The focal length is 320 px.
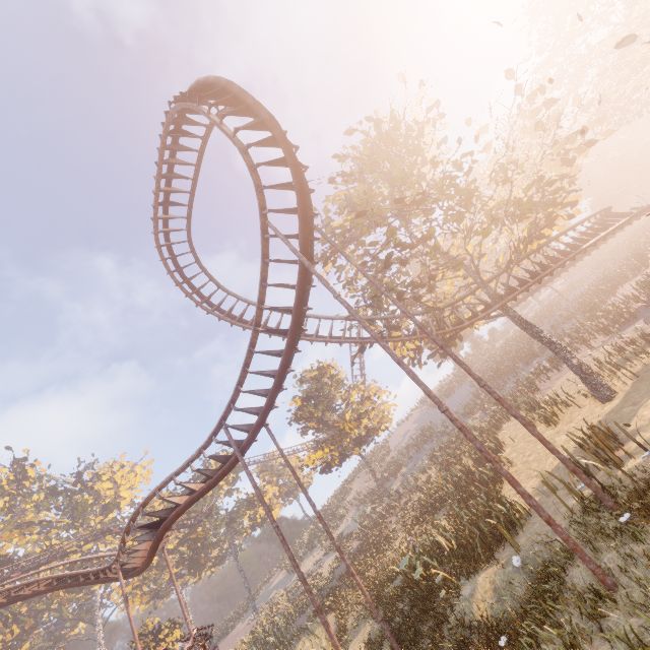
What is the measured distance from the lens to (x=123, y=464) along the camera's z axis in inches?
2140

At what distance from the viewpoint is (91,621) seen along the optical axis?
164ft

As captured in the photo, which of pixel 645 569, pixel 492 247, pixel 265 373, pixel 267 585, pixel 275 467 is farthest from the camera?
pixel 275 467

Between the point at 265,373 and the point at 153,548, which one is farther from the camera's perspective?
the point at 153,548

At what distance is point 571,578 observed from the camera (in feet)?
21.4

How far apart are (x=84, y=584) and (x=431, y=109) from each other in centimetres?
3483

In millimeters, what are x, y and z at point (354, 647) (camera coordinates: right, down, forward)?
(1409, 15170, 15289)

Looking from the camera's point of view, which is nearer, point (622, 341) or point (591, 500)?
point (591, 500)

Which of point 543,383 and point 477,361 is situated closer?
point 543,383

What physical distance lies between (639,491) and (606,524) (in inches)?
41.3

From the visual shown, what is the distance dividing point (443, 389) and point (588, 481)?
60.4 m

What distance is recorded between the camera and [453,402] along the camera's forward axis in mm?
48094

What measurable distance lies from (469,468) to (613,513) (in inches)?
654

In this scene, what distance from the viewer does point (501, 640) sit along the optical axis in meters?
8.26

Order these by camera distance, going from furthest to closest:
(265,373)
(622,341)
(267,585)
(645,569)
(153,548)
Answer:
(267,585) > (622,341) > (153,548) > (265,373) > (645,569)

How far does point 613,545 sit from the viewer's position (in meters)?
6.22

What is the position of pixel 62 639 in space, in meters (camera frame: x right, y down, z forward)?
(-38.52, 46.12, 47.69)

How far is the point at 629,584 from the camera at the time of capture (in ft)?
17.1

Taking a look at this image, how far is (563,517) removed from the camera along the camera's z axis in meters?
9.20

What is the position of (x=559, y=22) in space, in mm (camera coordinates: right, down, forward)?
(23590, -30447, 32750)

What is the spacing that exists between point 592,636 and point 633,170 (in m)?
78.1

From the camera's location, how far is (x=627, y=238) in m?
52.6

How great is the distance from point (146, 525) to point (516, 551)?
14022 mm
